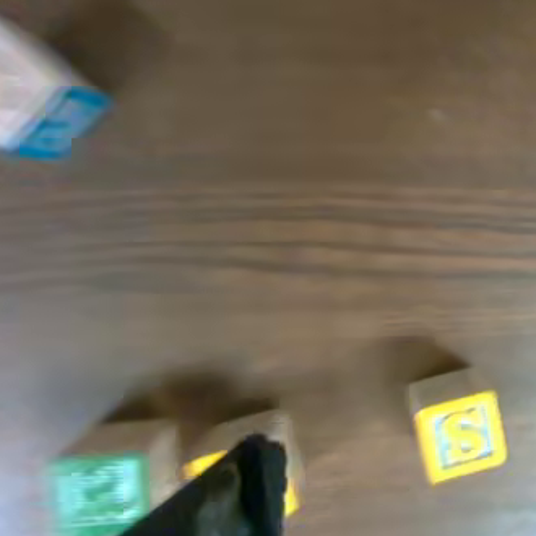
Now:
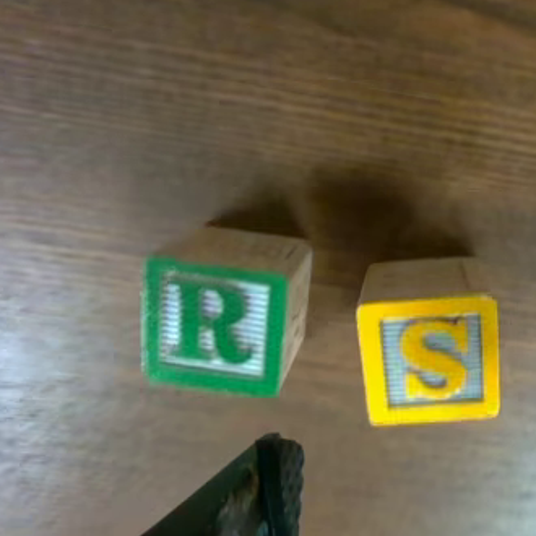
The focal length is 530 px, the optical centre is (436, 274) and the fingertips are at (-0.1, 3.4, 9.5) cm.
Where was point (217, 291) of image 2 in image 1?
[101, 470]
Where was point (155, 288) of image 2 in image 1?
[58, 478]
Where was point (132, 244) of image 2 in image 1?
[40, 451]
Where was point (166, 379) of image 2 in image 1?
out of view
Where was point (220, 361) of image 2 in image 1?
[107, 516]
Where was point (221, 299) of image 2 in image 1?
[104, 475]
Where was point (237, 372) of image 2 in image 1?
[120, 521]
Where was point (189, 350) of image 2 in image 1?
[85, 514]
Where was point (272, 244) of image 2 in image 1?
[139, 429]
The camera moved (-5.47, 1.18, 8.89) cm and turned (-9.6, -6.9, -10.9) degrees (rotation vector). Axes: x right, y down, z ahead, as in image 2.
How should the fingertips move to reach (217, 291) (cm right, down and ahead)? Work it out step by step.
In image 1: (101, 470)
Lens distortion: too large to triangulate
Depth by eye ≈ 11.2 cm
Right of the camera = (x - centre x) × depth / focal length = (217 - 436) × 11.2 / 530 = -4.6 cm
Down from the camera = (y - centre y) × depth / focal length = (291 - 274) × 11.2 / 530 = 0.4 cm
Offset = (right, down, depth) - fingertips = (-4.6, 0.4, 11.2) - (-0.1, 3.4, 9.5) = (-4.5, -3.0, 1.7) cm
Would closing now pinch that exact spot? no
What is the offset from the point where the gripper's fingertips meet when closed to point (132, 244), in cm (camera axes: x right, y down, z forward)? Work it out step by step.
In image 1: (40, 451)
Lens distortion: small
Without the rotation = (40, 451) rotated by (9.6, 6.9, 10.9) degrees = (126, 284)
Shift in y = 284 - 244 = 40 px
Pixels from centre = 284 - 274 = 10 px
Depth = (focal length × move down - pixels from centre × move ahead) / shift = (530 × 1.18 - 10 × 8.89) / 40 = (625.4 - 88.9) / 40 = 536.5 / 40 = 13.4 cm
Right of the camera = (x - centre x) × depth / focal length = (132 - 436) × 13.4 / 530 = -7.7 cm
Down from the camera = (y - centre y) × depth / focal length = (244 - 274) × 13.4 / 530 = -0.8 cm
Offset = (right, down, depth) - fingertips = (-7.7, -0.8, 13.4) - (-0.1, 3.4, 9.5) = (-7.6, -4.2, 3.9) cm
Would closing now pinch that exact spot? no
